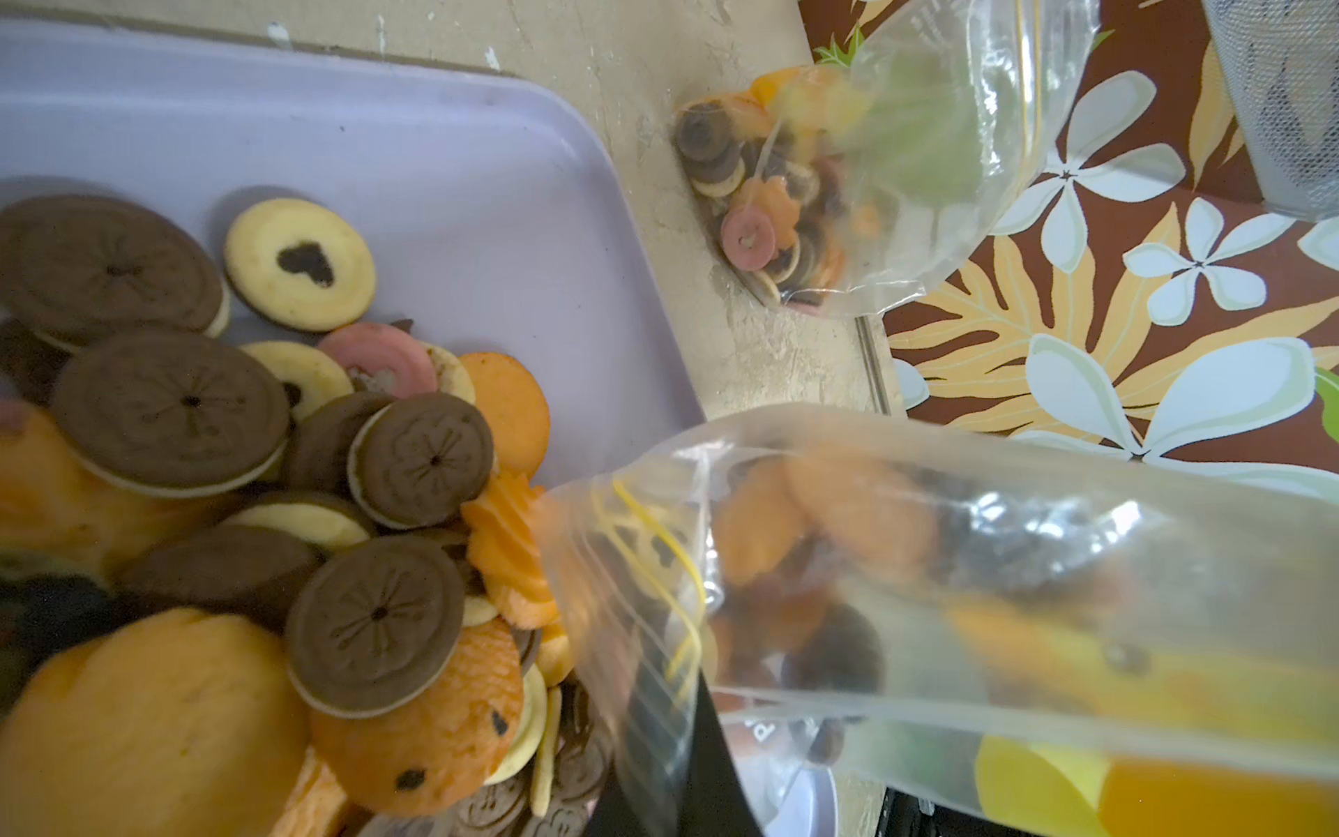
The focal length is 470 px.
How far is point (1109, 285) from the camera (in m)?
0.447
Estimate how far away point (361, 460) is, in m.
0.102
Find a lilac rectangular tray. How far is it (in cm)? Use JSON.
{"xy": [462, 167], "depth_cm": 16.1}
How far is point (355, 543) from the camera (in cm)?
9.9
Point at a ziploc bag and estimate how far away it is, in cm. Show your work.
Position in the image: (858, 172)
Edge pixels: (868, 40), (968, 256)
Apparent size = √((968 − 868)² + (256 − 40)²) = 238 px
Physical size ≈ 12.4 cm
Distance = focal length × physical size ÷ apparent size = 470 × 12.4 ÷ 238 = 24.5 cm
